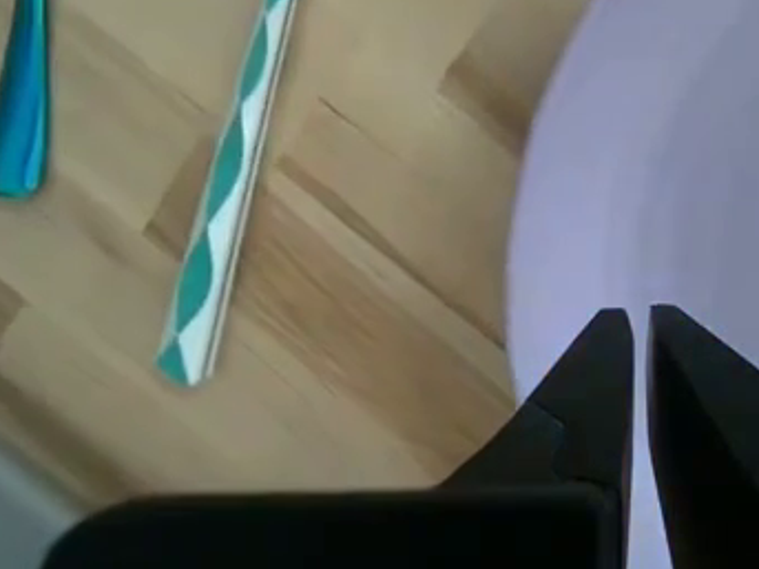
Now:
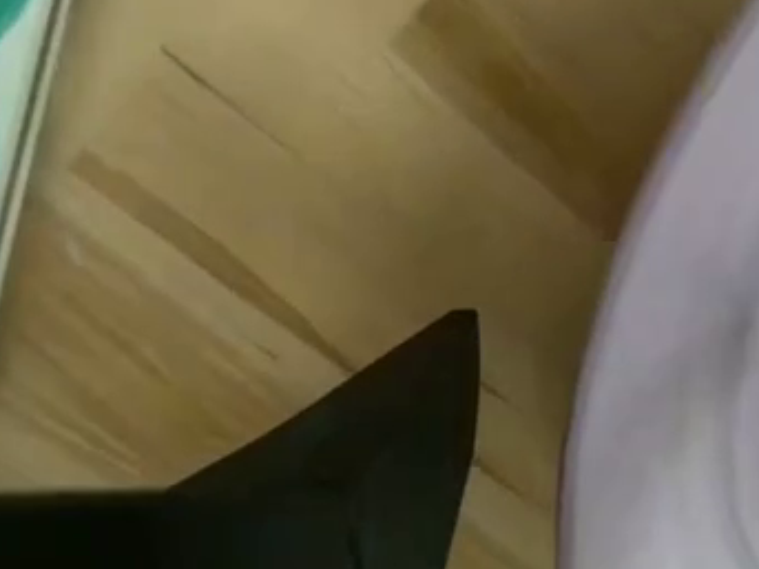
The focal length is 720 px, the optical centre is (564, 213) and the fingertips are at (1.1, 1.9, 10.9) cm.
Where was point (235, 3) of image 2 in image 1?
[356, 73]
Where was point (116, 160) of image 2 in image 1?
[297, 159]
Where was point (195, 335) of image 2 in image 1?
[339, 262]
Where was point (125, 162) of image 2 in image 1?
[301, 160]
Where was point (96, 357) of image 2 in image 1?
[289, 277]
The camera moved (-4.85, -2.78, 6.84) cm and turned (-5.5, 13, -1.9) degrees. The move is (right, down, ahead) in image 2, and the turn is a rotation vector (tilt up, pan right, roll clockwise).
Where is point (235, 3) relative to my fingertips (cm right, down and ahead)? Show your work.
Same point in image 1: (356, 73)
Lens distortion: small
Without the rotation = (356, 73) rotated by (5.5, -13, 1.9) degrees = (161, -29)
Disparity in x = 161 - 235 = -74 px
Pixels from centre = 161 - 564 = -403 px
Depth = (focal length * move right - pixels from centre * move ahead) / disparity = (720 * (-4.85) - (-403) * 6.84) / (-74) = (-3492 - (-2756.52)) / (-74) = -735.48 / (-74) = 9.9 cm
Right of the camera = (x - centre x) * depth / focal length = (235 - 564) * 9.9 / 720 = -4.5 cm
Down from the camera = (y - centre y) * depth / focal length = (3 - 213) * 9.9 / 720 = -2.9 cm
Offset = (right, down, depth) - fingertips = (-4.5, -2.9, 9.9) - (1.1, 1.9, 10.9) = (-5.6, -4.8, -1.0) cm
Would closing now pinch that exact spot? no
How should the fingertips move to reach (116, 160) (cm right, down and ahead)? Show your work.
Same point in image 1: (297, 159)
Lens distortion: small
Without the rotation = (297, 159) rotated by (5.5, -13, 1.9) degrees = (88, 64)
Disparity in y = 64 - 160 = -96 px
Pixels from centre = 64 - 213 = -149 px
Depth = (focal length * move down - pixels from centre * move ahead) / disparity = (720 * (-2.78) - (-149) * 6.84) / (-96) = (-2001.6 - (-1019.16)) / (-96) = -982.44 / (-96) = 10.2 cm
Right of the camera = (x - centre x) * depth / focal length = (116 - 564) * 10.2 / 720 = -6.3 cm
Down from the camera = (y - centre y) * depth / focal length = (160 - 213) * 10.2 / 720 = -0.8 cm
Offset = (right, down, depth) - fingertips = (-6.3, -0.8, 10.2) - (1.1, 1.9, 10.9) = (-7.4, -2.7, -0.7) cm
Would closing now pinch that exact spot? no
